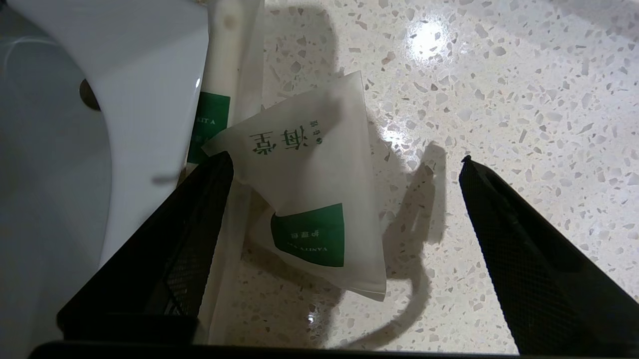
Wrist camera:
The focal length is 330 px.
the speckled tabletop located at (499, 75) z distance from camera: 14.3 centimetres
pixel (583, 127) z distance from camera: 14.6 centimetres
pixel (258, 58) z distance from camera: 13.5 centimetres
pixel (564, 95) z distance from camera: 14.4 centimetres
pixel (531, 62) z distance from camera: 14.2 centimetres
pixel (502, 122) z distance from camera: 14.7 centimetres
